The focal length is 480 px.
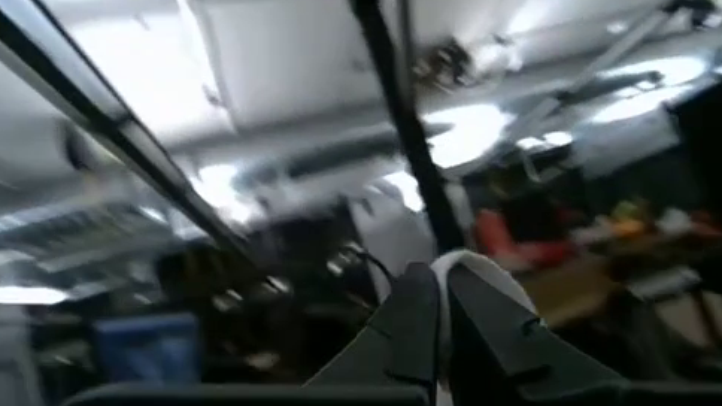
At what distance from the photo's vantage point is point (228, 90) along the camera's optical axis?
3.316 meters

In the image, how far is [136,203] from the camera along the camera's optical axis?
392.2cm

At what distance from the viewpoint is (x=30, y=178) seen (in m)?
3.704

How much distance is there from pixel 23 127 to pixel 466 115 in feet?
10.150

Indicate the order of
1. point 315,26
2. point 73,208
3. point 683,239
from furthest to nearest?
point 73,208 > point 315,26 > point 683,239

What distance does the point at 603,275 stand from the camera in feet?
7.614

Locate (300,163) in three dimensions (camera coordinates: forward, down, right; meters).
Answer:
(4.045, -0.325, -0.488)

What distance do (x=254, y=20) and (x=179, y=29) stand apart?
0.404 meters

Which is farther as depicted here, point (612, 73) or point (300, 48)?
point (612, 73)

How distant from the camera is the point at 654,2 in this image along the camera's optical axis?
3.508 m

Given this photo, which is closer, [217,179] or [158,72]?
[158,72]

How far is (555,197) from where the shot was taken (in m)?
3.939

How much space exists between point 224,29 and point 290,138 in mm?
1220

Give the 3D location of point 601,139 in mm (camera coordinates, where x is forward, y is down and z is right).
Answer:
(3940, -537, 2039)

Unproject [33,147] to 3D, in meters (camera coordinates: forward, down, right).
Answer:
(3.379, -0.374, -2.182)

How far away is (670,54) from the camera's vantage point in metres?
3.976

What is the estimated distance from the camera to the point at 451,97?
387.3cm

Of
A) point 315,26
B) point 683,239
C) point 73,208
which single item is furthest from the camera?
point 73,208

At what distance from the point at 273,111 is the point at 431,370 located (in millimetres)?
3740

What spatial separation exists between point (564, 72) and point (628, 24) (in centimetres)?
58.6

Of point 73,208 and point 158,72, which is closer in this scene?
point 158,72

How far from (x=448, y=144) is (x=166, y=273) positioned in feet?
8.567

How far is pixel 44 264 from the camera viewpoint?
4.154 meters
